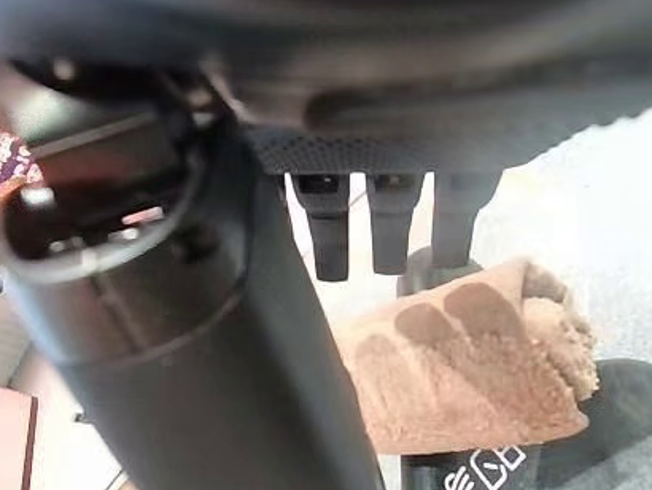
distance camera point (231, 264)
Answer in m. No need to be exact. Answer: 0.06
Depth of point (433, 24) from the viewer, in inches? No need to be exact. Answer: 2
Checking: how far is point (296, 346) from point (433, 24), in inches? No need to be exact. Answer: 2
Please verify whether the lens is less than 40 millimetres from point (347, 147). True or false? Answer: false
